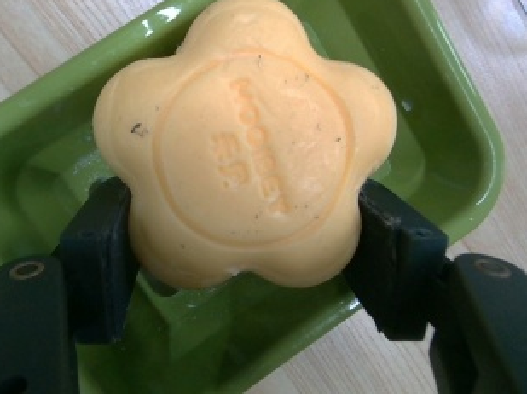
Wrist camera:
distance from camera to the flower-shaped yellow soap bar at pixel (244, 125)? Answer: about 60 millimeters
Does the width of the flower-shaped yellow soap bar at pixel (244, 125) exceed 30 millimeters? Answer: yes
I need the actual distance from the flower-shaped yellow soap bar at pixel (244, 125) to the green soap dish at pixel (210, 338), not the on-screen one. Answer: about 70 millimeters
How far is the green soap dish at pixel (210, 338) from me, looking through this camera? Answer: about 106 millimeters
